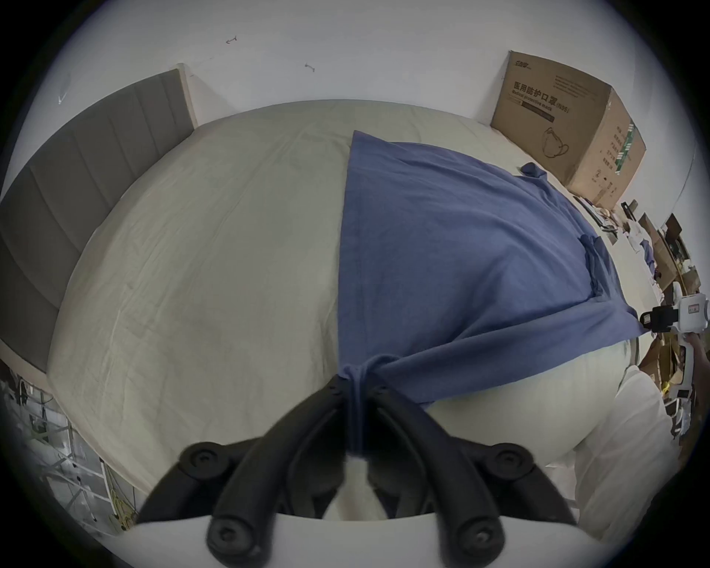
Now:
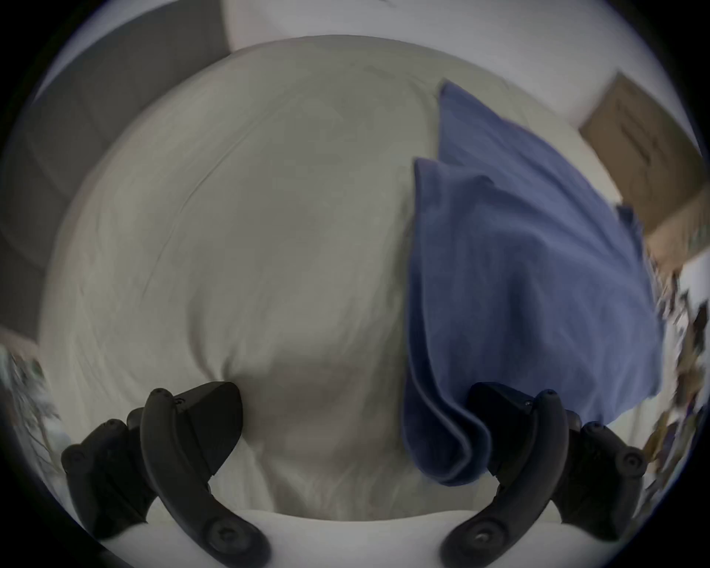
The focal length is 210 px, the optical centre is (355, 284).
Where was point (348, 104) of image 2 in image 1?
[305, 172]
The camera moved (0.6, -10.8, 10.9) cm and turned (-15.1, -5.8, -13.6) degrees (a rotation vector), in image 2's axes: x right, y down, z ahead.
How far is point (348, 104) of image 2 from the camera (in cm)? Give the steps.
Same point in image 1: (305, 172)
Lens distortion: too large to triangulate
Estimated depth ≈ 12.2 cm
